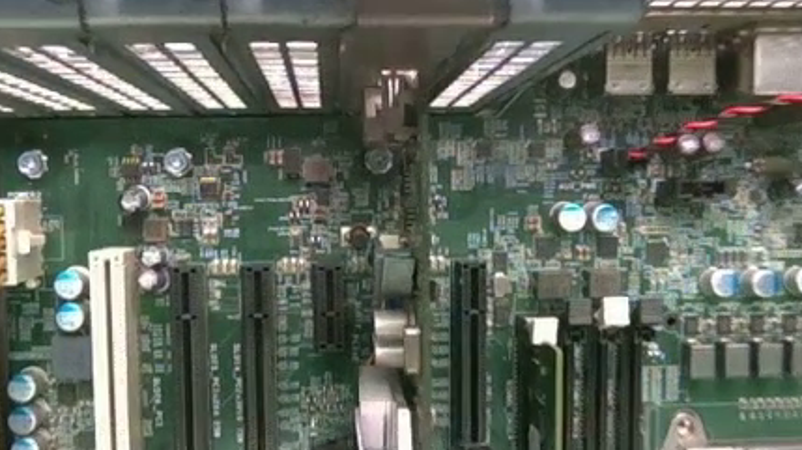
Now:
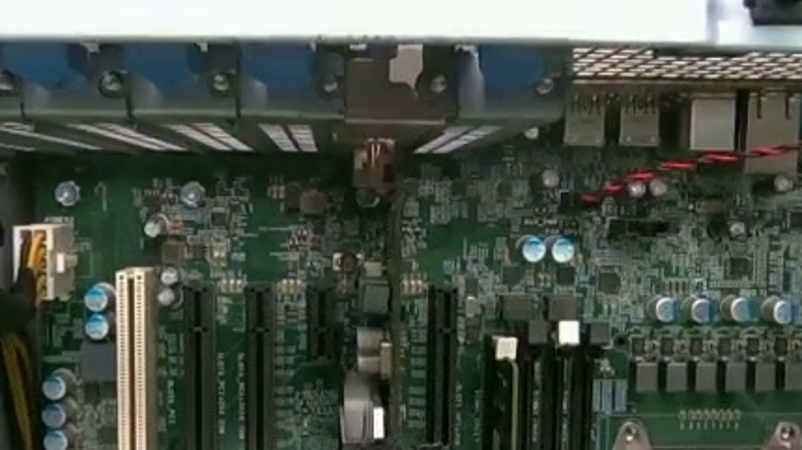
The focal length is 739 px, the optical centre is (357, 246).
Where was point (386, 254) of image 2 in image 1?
[406, 222]
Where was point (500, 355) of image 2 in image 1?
[537, 339]
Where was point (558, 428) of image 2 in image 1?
[602, 422]
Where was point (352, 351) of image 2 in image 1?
[366, 340]
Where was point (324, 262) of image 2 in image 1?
[330, 237]
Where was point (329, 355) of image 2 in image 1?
[339, 344]
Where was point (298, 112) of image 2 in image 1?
[300, 18]
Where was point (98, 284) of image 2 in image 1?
[70, 268]
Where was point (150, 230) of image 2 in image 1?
[128, 203]
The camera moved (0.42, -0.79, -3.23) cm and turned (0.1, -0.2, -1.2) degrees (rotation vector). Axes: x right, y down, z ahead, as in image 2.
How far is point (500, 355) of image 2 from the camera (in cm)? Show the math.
In image 1: (537, 339)
Lens distortion: small
Corrected for the turn = (537, 339) rotated by (-0.1, 0.2, 1.2) degrees = (538, 344)
Disparity in x = 538 - 500 = 38 px
Pixels from centre = 538 - 357 = 181 px
Depth = (focal length * move right - pixels from centre * move ahead) / disparity = (739 * 0.42 - 181 * (-3.23)) / 38 = (310.38 - (-584.63)) / 38 = 895.01 / 38 = 23.6 cm
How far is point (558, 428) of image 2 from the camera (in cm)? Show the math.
In image 1: (602, 422)
Lens distortion: small
Corrected for the turn = (602, 422) rotated by (-0.1, 0.2, 1.2) degrees = (601, 429)
Disparity in x = 601 - 558 = 43 px
Pixels from centre = 601 - 357 = 244 px
Depth = (focal length * move right - pixels from centre * move ahead) / disparity = (739 * 0.42 - 244 * (-3.23)) / 43 = (310.38 - (-788.12)) / 43 = 1098.5 / 43 = 25.5 cm
